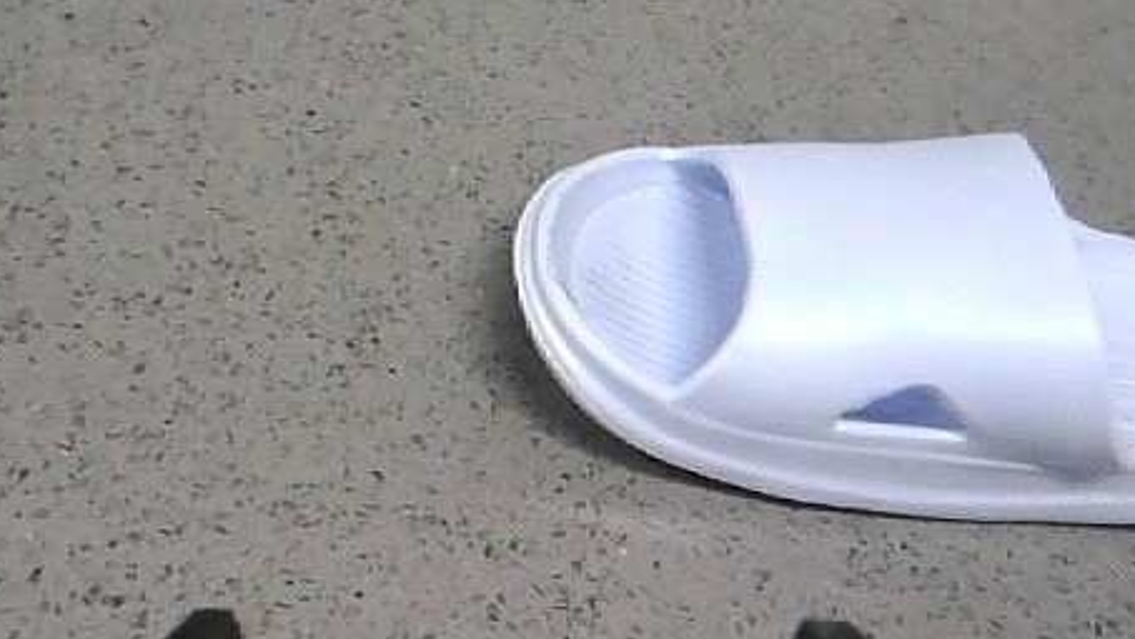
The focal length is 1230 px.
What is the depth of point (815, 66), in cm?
40.2
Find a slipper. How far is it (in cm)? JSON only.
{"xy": [863, 327], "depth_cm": 26.9}
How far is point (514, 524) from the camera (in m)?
0.27
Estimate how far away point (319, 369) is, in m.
0.28
